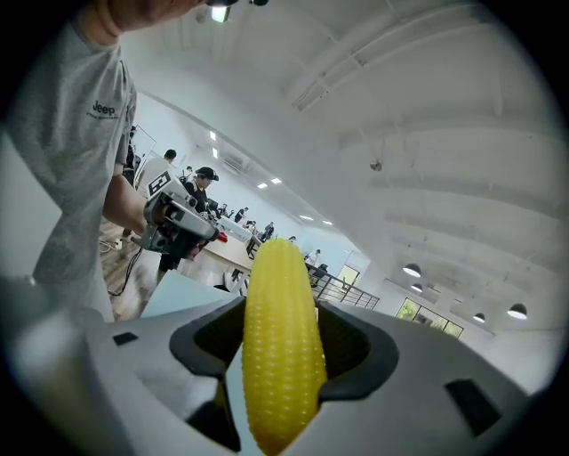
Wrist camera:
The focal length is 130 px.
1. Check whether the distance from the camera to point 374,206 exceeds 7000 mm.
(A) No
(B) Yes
(A)
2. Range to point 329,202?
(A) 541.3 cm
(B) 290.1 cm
(B)
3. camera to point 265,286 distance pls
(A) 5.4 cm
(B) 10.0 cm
(B)
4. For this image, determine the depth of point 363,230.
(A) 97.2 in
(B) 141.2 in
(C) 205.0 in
(B)
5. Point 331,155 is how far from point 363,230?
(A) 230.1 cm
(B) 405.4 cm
(A)
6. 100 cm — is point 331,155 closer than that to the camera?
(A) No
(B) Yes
(A)
